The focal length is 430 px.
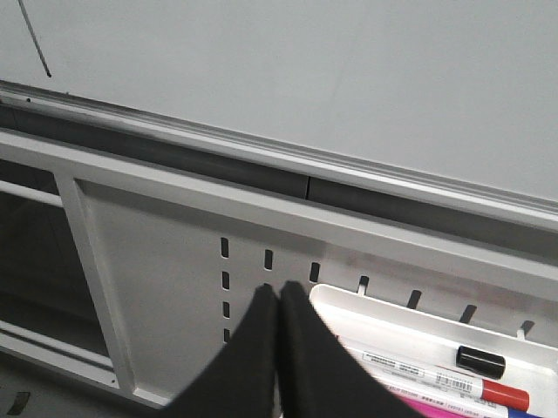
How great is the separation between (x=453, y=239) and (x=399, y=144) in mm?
83

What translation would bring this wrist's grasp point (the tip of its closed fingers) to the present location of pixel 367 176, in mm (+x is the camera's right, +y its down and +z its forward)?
(53, -47, 152)

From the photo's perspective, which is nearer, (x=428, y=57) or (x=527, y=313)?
(x=428, y=57)

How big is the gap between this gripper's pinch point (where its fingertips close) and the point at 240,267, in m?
0.261

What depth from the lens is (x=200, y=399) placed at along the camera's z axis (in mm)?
65

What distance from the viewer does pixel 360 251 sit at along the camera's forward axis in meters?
0.321

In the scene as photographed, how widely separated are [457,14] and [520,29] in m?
0.030

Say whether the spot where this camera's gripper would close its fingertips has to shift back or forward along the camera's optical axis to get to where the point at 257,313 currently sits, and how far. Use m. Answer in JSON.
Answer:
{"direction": "back", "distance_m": 0.023}

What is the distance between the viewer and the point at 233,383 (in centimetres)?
7.0

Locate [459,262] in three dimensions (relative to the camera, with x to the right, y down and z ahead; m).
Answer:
(0.120, 0.042, 0.290)

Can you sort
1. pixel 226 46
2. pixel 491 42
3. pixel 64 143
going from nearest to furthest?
1. pixel 491 42
2. pixel 226 46
3. pixel 64 143

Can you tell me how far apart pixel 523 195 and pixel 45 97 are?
32.8 centimetres

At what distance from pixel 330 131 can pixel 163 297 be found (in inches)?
10.61

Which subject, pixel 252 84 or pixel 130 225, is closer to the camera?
pixel 252 84

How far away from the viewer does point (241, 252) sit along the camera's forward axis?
36.2 cm

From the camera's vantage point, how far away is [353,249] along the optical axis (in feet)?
1.054

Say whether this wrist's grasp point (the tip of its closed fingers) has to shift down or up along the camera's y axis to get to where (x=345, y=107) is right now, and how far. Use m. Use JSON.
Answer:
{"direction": "up", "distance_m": 0.086}

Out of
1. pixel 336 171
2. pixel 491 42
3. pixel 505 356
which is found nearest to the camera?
pixel 491 42

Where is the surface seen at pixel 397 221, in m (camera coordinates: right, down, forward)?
(0.080, 0.015, 0.298)

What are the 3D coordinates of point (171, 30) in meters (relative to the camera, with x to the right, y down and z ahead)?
(-0.066, -0.101, 0.256)

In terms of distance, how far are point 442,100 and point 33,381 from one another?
105.1 cm

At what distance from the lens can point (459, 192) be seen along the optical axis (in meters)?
0.260

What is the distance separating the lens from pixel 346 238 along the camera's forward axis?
307 mm

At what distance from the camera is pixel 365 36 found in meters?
0.225

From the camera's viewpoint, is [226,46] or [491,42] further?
[226,46]

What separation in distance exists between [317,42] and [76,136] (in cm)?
21.1

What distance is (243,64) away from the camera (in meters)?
0.255
